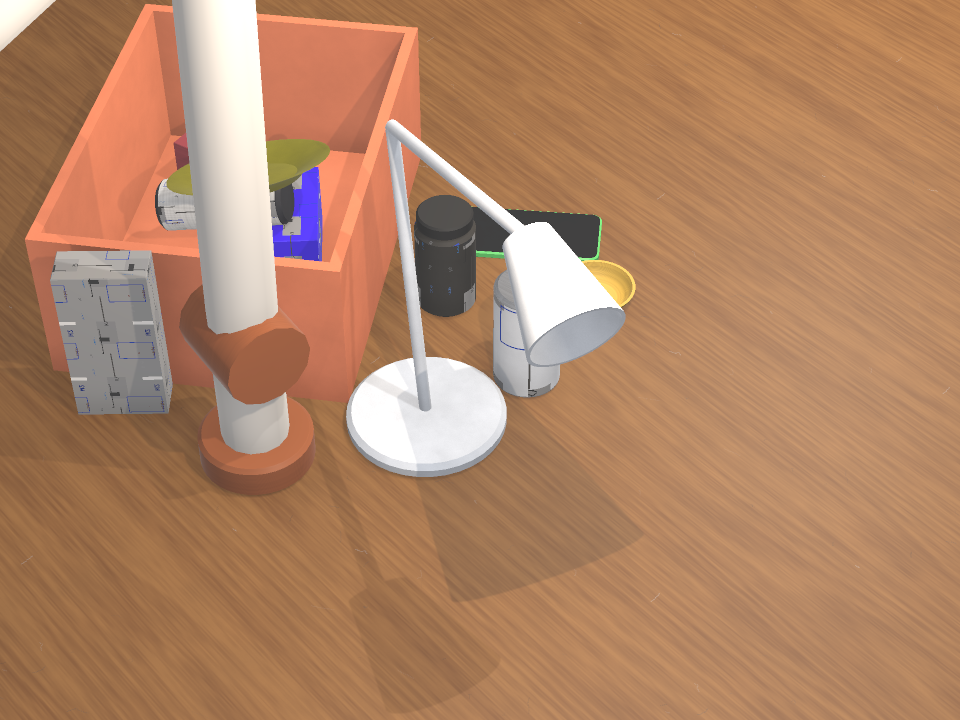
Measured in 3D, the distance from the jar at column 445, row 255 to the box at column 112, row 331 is 0.3 m.
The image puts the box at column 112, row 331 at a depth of 1.8 m.
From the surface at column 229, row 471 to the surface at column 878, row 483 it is 0.6 m.
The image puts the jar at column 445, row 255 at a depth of 1.9 m.
